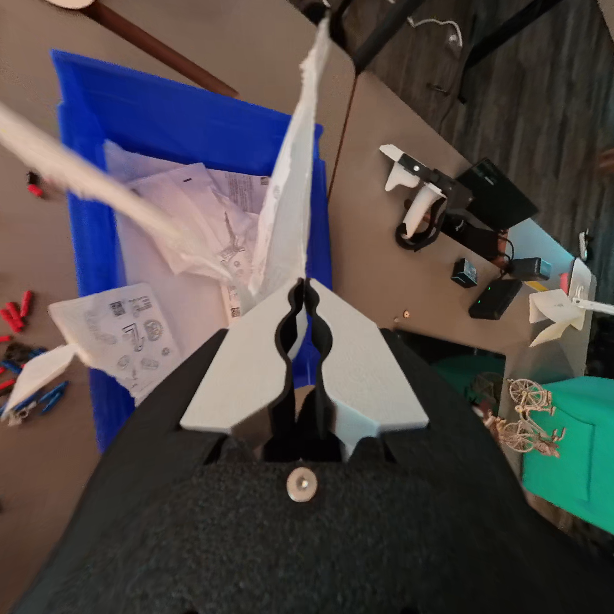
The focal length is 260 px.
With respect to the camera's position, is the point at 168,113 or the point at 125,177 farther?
the point at 125,177

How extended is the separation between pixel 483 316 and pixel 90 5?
0.74 meters

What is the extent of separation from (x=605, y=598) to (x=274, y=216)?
60.5 cm

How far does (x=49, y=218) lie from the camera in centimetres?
24.6

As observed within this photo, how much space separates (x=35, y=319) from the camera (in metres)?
0.24

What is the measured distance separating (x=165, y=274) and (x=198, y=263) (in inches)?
1.36

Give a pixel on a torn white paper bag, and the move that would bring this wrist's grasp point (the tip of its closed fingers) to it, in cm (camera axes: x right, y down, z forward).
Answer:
(289, 186), offset (-0.8, -4.7, -2.0)

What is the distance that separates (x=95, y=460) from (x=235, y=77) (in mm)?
468

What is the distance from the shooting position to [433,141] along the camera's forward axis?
50.3 cm

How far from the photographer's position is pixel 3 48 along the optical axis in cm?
22.7

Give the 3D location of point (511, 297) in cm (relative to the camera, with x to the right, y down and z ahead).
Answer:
(44.3, -2.1, 55.8)

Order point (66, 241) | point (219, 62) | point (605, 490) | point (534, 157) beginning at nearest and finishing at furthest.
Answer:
1. point (66, 241)
2. point (219, 62)
3. point (605, 490)
4. point (534, 157)

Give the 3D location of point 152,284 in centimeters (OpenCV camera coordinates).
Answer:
(-15.1, -2.2, 25.2)

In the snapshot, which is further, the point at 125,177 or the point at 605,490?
the point at 605,490

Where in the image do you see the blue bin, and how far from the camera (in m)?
[186, 113], 0.229 m

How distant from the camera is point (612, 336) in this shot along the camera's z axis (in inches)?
76.79

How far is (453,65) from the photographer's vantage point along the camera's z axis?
5.196 feet

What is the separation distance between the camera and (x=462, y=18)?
5.272ft

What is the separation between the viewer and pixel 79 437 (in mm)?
262
